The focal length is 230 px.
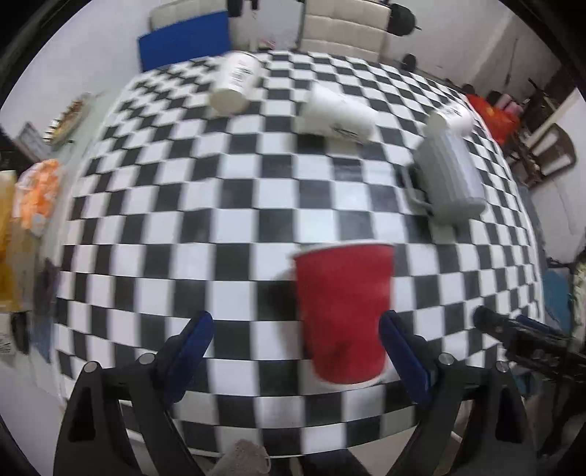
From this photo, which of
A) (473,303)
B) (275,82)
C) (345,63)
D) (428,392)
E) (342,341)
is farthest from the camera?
(345,63)

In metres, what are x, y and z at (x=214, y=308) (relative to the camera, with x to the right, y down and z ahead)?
(-0.083, 0.062, 0.217)

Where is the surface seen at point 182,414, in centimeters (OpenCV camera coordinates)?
(-12.4, 18.4, 17.6)

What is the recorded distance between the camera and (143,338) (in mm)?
198

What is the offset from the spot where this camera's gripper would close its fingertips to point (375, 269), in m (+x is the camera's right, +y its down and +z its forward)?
(0.066, -0.018, 0.045)

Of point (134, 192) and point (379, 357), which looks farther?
point (134, 192)

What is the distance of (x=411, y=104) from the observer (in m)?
0.352

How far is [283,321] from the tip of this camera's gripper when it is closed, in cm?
9.7

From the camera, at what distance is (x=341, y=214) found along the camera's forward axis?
0.850ft

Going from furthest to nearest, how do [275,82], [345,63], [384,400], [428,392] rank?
[345,63]
[275,82]
[384,400]
[428,392]

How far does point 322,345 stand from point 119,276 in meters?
0.247

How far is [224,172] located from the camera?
0.265m

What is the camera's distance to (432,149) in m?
0.223

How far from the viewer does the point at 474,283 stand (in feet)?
0.813

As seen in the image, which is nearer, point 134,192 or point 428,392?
point 428,392

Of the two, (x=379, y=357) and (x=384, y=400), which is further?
(x=384, y=400)

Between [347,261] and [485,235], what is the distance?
0.296 m

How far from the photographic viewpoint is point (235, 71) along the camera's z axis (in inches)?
9.86

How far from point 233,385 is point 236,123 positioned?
341 millimetres

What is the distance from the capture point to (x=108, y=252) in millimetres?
221

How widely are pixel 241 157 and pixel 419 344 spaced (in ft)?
0.915

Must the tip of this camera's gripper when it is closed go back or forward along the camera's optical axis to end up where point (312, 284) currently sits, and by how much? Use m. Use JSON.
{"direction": "forward", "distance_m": 0.052}

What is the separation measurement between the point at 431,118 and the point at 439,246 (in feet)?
0.744

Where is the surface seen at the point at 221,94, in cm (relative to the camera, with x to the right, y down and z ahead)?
(-10.5, -22.0, 25.4)

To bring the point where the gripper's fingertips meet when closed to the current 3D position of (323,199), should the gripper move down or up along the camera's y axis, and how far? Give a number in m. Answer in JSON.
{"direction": "up", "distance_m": 0.093}

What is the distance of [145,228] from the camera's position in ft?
0.771

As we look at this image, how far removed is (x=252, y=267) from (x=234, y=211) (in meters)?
0.069
